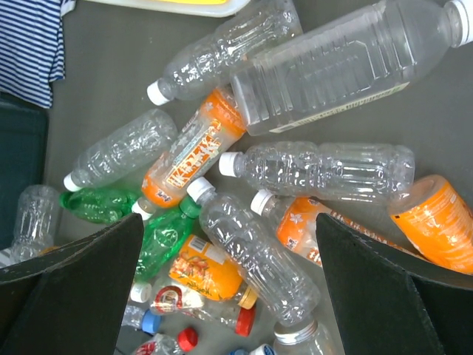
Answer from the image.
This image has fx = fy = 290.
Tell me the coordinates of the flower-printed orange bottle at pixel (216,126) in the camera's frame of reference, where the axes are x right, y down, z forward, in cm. (-2.4, -6.3, 33.8)
